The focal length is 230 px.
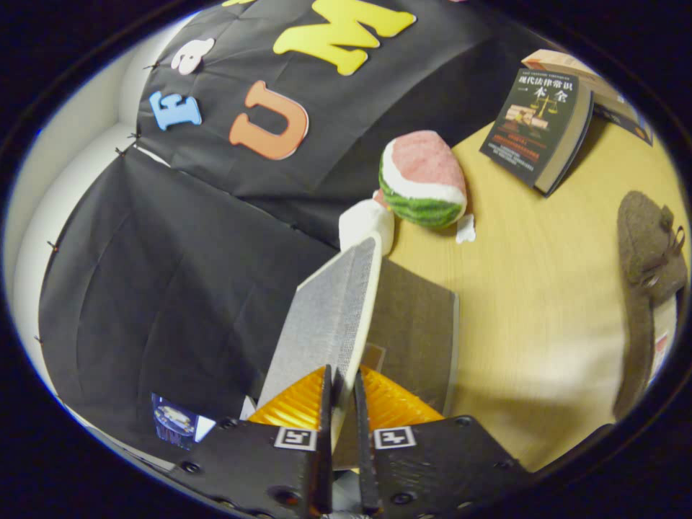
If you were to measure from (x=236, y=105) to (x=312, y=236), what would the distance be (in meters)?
0.765

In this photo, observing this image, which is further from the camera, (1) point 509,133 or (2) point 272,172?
(2) point 272,172

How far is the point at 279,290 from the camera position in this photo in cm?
99.6

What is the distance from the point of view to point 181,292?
834mm

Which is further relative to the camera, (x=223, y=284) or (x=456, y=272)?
(x=223, y=284)

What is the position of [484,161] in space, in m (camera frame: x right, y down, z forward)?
(0.284, -0.233, 0.374)

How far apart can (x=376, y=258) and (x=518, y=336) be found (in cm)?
19.2

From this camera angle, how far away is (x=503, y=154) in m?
0.273

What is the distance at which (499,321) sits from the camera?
0.219 metres

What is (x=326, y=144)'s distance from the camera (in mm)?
666

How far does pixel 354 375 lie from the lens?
0.120 metres

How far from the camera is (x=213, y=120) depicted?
64.3cm

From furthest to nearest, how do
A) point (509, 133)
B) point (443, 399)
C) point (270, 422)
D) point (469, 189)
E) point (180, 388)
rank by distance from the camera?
point (180, 388) > point (469, 189) > point (509, 133) > point (443, 399) > point (270, 422)

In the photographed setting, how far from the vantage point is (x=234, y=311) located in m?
0.917

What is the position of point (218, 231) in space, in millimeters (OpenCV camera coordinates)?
(-576, -145, 928)

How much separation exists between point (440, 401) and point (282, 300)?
0.887 m

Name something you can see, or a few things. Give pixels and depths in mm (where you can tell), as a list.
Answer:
- wooden table (531, 302): 193 mm
- plush watermelon slice (423, 181): 328 mm
- brown felt shoe (647, 249)
- black cloth wall (171, 273): 824 mm
- dark book (537, 126)

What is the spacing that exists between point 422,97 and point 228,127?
70.2cm
